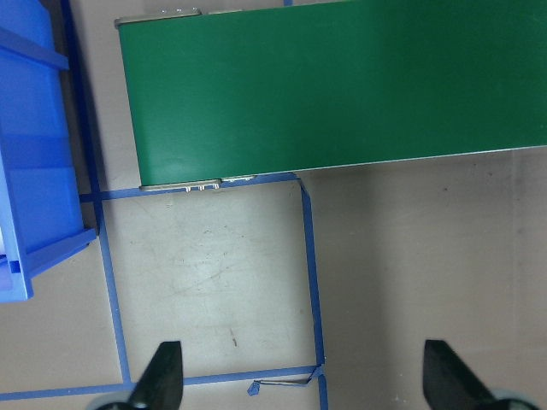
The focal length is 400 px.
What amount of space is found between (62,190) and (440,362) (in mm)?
408

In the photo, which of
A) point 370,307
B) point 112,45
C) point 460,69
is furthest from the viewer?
point 370,307

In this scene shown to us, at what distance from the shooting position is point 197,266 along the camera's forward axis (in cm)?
46.8

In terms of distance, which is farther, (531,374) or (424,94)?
(531,374)

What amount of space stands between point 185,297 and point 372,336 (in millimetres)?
231

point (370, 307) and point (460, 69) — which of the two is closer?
point (460, 69)

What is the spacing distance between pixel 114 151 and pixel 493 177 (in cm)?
43.2

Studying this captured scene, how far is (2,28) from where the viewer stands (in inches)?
12.97

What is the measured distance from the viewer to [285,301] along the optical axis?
474mm

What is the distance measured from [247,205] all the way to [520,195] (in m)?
0.316

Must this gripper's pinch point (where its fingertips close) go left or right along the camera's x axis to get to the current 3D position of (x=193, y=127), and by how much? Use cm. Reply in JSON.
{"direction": "left", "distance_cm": 9.0}

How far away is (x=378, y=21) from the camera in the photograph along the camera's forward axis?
1.194ft

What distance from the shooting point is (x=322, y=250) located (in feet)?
1.526

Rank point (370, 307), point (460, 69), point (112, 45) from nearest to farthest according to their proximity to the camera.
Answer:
point (460, 69) < point (112, 45) < point (370, 307)

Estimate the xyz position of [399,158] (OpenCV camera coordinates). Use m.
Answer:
(0.118, -0.046, 0.379)

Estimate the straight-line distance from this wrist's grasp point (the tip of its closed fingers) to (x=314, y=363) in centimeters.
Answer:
35.4

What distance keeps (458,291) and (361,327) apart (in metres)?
0.122

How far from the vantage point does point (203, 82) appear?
371mm

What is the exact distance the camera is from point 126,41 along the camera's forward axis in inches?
14.34

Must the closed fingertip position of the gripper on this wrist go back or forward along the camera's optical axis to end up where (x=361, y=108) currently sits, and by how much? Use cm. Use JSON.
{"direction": "forward", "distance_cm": 21.4}

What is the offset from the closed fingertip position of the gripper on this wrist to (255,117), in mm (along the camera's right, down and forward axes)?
(-31, -142, 215)

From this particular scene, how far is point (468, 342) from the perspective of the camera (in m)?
0.482

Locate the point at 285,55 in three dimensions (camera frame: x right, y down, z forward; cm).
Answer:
(0.9, -14.1, 36.8)

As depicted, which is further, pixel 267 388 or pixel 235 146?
pixel 267 388

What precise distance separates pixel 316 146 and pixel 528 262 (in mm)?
301

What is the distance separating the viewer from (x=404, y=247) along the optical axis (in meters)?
0.465

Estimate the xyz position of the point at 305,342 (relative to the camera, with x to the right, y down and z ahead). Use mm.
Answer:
(36, 166, 481)
